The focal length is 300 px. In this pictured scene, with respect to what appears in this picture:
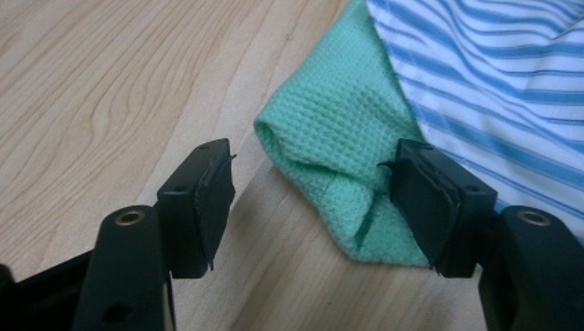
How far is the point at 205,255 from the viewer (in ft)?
0.237

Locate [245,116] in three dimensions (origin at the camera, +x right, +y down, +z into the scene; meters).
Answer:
(-0.019, -0.021, 0.126)

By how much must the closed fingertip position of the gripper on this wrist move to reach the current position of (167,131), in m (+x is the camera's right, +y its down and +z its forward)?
(-0.062, -0.016, 0.014)

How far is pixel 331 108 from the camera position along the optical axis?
0.085m

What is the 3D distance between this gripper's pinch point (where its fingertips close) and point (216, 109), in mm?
52

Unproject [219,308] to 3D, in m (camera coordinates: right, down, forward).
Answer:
(-0.024, 0.047, 0.099)

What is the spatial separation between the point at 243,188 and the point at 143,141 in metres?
0.048

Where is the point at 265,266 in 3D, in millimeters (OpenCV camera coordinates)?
(-9, 35, 103)

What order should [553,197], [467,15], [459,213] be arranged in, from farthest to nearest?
[467,15] > [553,197] > [459,213]

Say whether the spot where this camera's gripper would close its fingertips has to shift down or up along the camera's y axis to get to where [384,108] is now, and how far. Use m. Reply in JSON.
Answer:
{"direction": "up", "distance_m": 0.019}

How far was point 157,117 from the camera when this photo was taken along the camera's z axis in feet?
0.420

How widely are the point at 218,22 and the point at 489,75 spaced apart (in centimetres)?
12.5

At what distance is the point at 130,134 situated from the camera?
126mm

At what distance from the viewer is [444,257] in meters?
0.069

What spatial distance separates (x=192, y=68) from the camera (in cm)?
13.7

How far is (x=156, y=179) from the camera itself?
4.62 inches

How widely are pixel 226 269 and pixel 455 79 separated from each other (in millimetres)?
98

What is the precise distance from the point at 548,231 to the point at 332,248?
60 millimetres

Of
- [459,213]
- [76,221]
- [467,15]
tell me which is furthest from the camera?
[467,15]

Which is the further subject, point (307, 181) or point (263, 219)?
point (263, 219)

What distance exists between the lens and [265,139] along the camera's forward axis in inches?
3.52

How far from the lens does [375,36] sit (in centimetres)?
9.4

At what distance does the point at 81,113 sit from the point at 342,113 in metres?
0.116

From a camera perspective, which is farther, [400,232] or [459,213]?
[400,232]

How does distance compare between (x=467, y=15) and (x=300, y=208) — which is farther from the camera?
(x=467, y=15)

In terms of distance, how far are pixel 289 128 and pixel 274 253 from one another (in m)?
0.046

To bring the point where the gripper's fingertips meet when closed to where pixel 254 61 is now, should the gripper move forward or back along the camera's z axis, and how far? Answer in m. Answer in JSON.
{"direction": "forward", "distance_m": 0.025}
